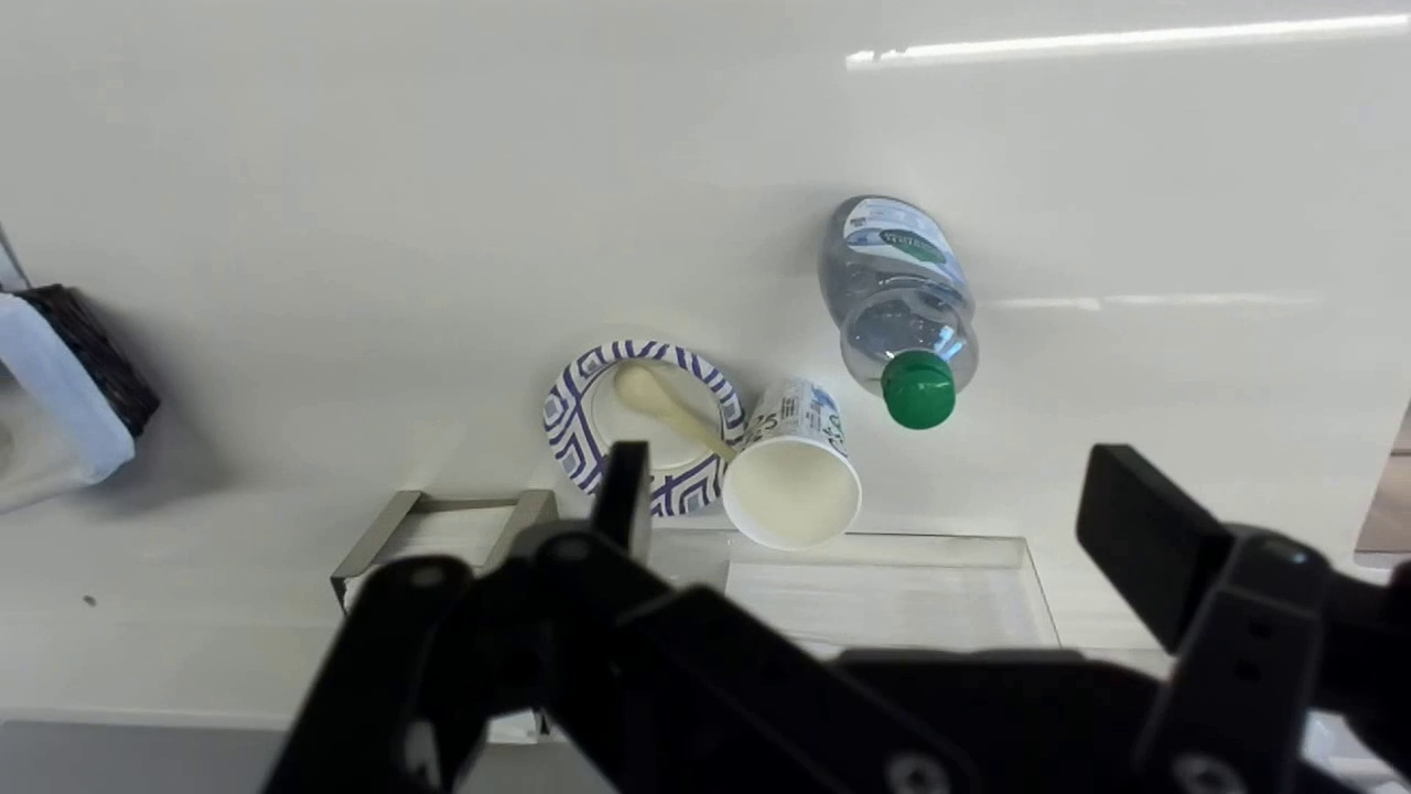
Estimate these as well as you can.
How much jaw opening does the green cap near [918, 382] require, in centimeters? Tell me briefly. It's about 3.1 centimetres across.
